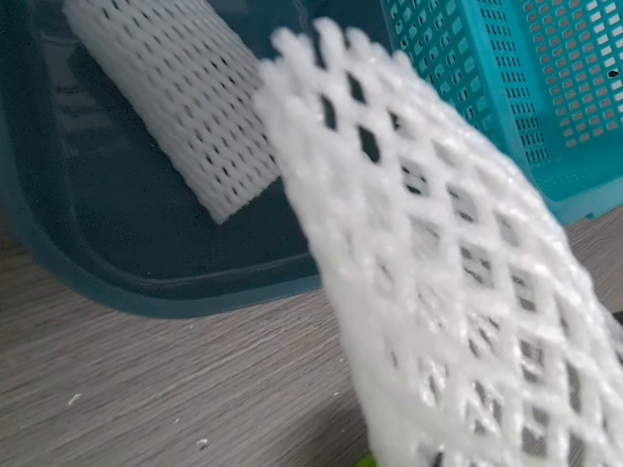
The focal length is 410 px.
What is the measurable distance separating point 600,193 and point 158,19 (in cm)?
24.9

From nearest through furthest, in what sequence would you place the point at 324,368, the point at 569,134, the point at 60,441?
1. the point at 60,441
2. the point at 324,368
3. the point at 569,134

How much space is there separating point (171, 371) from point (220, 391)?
0.078ft

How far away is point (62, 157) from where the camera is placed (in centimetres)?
20.3

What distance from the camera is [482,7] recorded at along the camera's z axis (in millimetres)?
370

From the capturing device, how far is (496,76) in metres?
0.191

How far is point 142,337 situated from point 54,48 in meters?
0.123

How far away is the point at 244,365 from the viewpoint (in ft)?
0.718

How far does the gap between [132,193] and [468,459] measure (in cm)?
18.5

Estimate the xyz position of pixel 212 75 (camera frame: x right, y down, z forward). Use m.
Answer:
(-0.041, -0.067, 0.205)

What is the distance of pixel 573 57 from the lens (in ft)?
1.169

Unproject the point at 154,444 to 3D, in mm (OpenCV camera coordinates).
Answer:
(-64, 86, 197)

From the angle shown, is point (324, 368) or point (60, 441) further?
point (324, 368)

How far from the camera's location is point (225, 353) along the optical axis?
0.216 metres

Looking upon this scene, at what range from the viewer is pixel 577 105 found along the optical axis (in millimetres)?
359

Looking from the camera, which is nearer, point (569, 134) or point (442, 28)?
point (442, 28)

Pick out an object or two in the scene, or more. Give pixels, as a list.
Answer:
- foam net (454, 300)

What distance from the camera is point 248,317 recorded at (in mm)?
224
